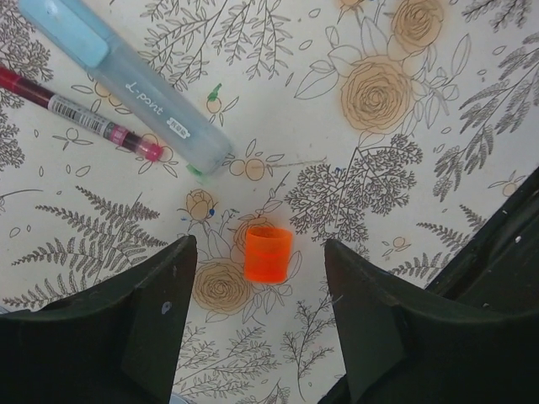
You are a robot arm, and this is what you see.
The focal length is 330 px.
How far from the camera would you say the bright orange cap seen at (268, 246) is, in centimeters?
18.8
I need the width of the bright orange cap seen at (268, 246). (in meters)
0.025
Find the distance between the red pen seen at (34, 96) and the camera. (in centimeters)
16.6
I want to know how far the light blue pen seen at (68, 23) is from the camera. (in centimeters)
14.8
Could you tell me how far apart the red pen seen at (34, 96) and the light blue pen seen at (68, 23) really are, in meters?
0.043
